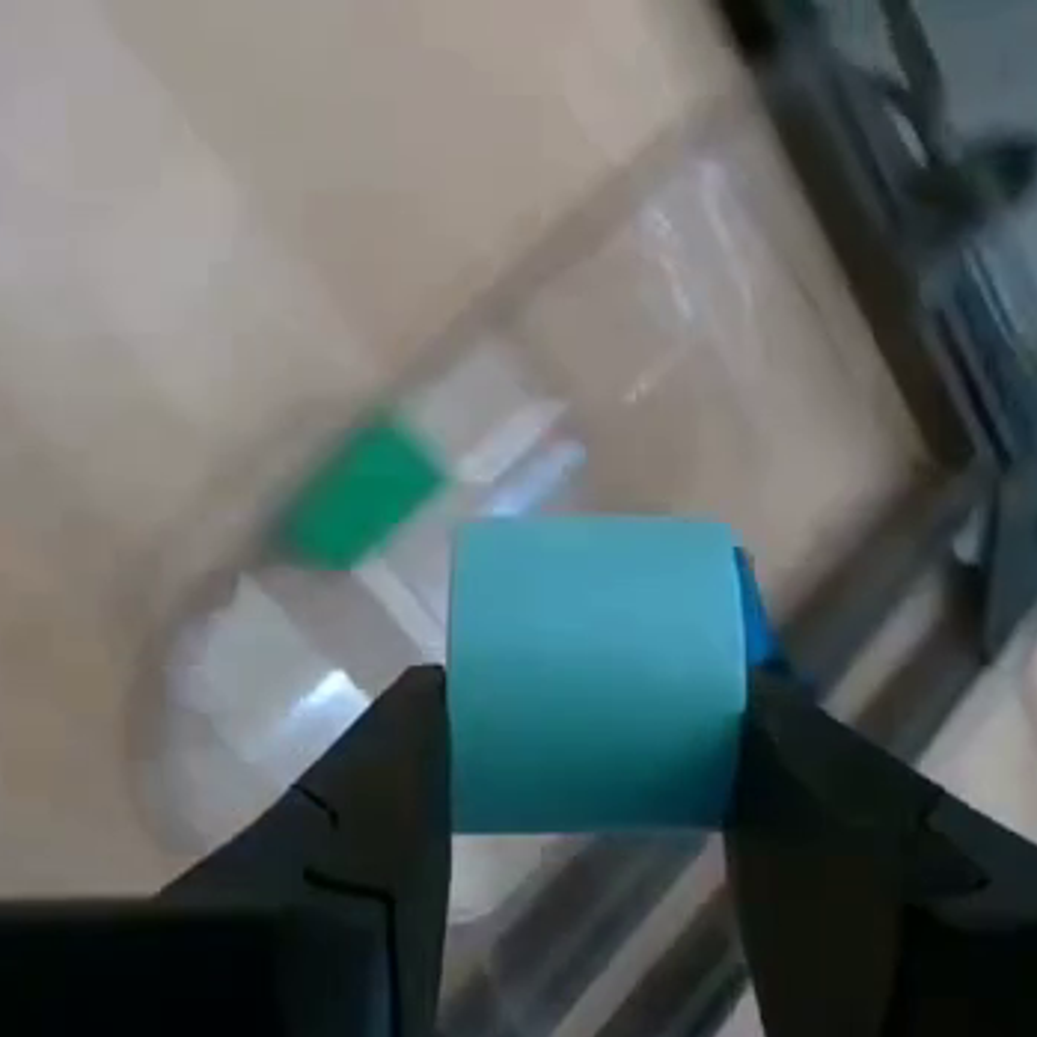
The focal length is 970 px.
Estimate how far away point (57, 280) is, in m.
0.216
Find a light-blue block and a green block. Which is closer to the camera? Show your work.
Light-blue block: at (595, 610), depth ≈ 9.7 cm
Green block: at (378, 479), depth ≈ 23.0 cm
Comparison: 9.7 < 23.0
Answer: light-blue block
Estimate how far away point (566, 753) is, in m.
0.095
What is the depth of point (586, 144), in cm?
27.7
